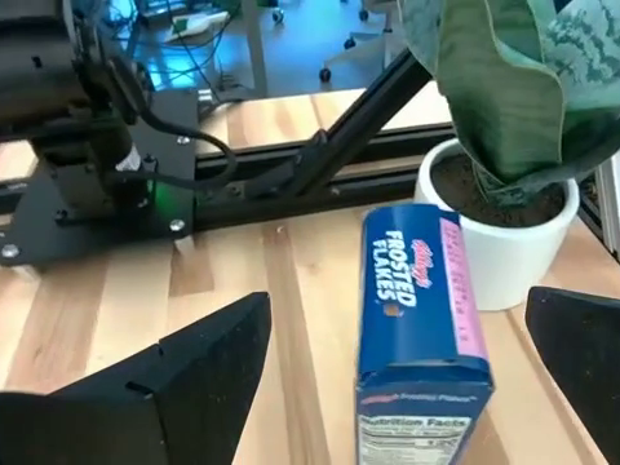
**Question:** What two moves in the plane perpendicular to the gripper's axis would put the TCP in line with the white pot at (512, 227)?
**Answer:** Right 8.3 cm and down 2.7 cm

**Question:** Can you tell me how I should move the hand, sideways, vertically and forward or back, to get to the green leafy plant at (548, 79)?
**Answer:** Right 5.7 cm, up 5.7 cm and forward 6.2 cm

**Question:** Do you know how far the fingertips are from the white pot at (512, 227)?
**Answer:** 16.9 cm

